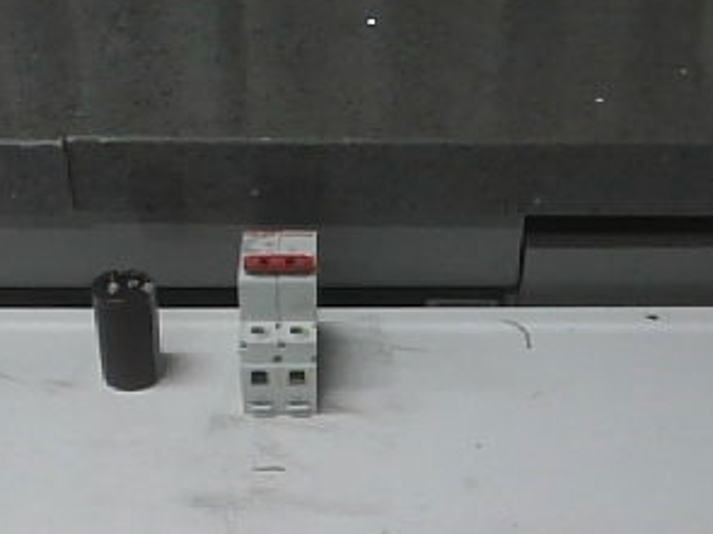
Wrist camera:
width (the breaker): 3.4cm.
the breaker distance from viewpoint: 52.5cm.
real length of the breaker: 8.4cm.
